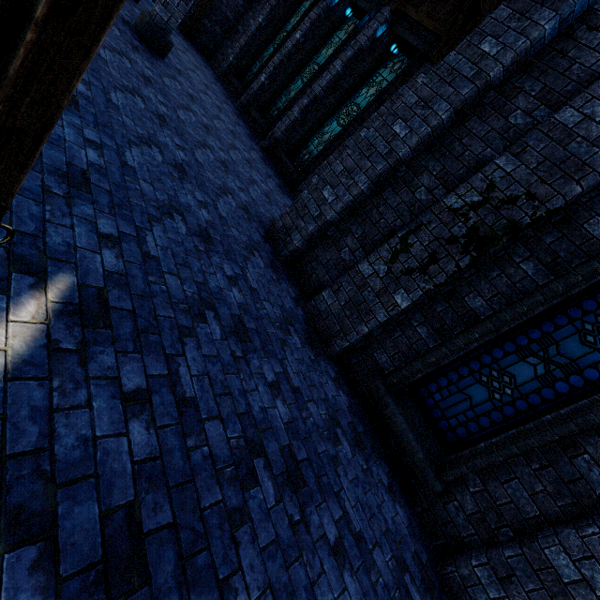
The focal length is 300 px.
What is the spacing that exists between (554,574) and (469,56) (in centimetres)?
643

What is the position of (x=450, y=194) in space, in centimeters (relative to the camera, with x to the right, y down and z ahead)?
(210, -147, 420)

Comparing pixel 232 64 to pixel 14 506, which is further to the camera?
pixel 232 64

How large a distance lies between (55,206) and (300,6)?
606 inches

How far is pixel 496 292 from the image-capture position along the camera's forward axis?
12.8ft

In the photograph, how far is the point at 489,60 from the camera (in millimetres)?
4215

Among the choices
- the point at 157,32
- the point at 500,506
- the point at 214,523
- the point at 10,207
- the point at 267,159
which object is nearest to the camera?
the point at 214,523

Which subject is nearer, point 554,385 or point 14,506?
point 14,506

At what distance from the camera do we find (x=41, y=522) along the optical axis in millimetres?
1342

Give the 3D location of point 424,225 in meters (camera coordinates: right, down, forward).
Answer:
(1.78, -1.07, 4.30)

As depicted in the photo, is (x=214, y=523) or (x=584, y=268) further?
(x=584, y=268)

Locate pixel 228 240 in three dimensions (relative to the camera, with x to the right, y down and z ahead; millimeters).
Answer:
(-1076, -893, 4500)

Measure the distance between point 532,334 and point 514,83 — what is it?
11.6 feet

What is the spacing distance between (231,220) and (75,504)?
426 centimetres

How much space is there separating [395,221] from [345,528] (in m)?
4.12

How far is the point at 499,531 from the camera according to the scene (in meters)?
3.47

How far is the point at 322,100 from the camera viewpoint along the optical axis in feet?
34.5

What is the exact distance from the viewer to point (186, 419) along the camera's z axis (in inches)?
86.4

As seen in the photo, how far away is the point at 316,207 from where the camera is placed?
541cm

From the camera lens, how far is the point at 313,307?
5.06 meters

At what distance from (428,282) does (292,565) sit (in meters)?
3.43

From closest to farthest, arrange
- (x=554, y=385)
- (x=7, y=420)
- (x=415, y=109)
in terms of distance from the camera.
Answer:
(x=7, y=420)
(x=554, y=385)
(x=415, y=109)

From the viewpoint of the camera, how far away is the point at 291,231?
563 cm
